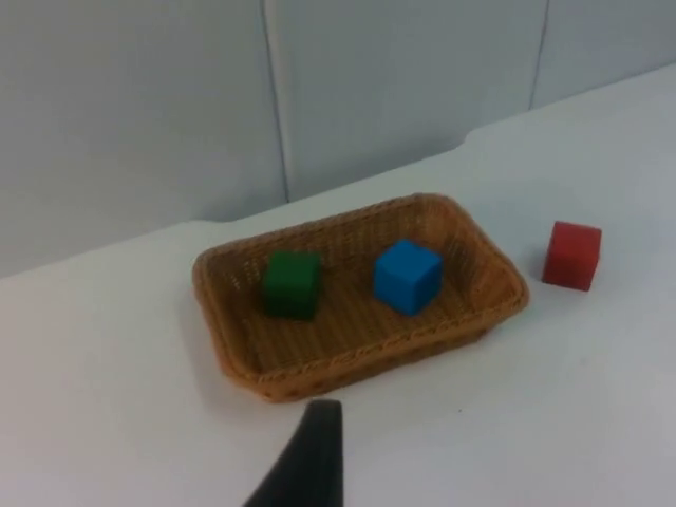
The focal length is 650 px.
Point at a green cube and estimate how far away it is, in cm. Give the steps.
Pixel: (293, 283)
Endpoints: (290, 318), (292, 251)
Size in pixels = √((292 − 290)² + (318 − 251)²) = 67 px
True size ≈ 6.7 cm
Distance = focal length × true size / size in pixels = 650 × 6.7 / 67 = 65.0 cm
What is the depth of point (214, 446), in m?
0.563
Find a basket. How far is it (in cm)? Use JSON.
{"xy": [349, 364], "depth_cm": 54.3}
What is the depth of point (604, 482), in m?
0.527
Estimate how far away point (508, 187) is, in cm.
83.2
